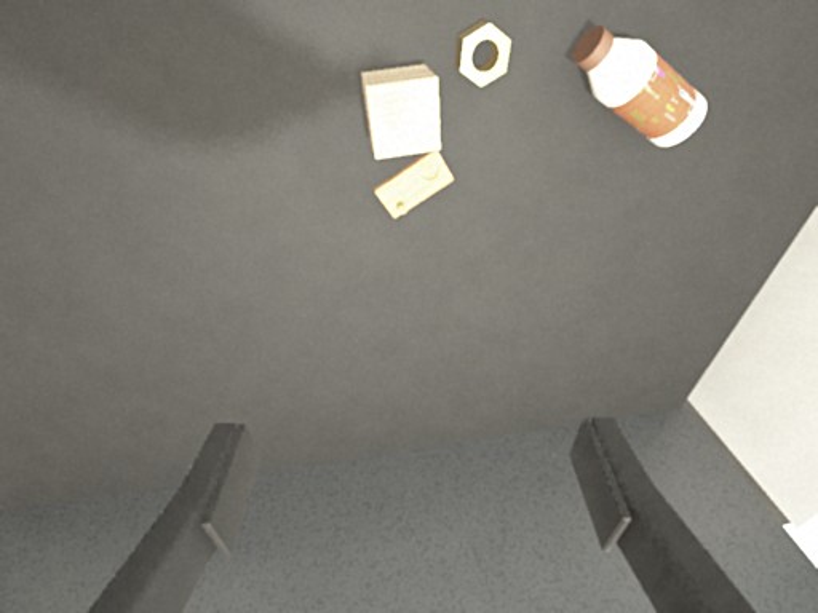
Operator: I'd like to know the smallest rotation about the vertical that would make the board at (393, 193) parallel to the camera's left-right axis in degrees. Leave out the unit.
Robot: 32
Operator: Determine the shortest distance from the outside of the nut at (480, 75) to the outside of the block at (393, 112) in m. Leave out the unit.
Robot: 0.03
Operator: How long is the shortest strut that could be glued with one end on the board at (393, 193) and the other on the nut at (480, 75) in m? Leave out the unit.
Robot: 0.07
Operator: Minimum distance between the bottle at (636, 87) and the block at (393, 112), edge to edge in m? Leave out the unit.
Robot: 0.12
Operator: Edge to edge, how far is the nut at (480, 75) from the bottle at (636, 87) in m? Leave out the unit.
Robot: 0.06
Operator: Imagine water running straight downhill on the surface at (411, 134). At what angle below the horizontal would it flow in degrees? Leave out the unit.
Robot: 0
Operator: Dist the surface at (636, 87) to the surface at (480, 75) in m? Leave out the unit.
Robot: 0.13
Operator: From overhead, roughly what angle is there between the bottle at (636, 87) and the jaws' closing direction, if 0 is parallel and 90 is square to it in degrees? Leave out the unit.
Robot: 31
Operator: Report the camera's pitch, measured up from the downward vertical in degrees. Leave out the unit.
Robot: 41
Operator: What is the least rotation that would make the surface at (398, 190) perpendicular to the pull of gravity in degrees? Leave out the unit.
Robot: 0
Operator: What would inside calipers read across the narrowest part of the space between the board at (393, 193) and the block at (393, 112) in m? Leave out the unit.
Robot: 0.02
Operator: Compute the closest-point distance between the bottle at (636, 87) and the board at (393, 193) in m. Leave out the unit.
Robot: 0.13
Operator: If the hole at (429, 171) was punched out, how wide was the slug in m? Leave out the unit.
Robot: 0.02
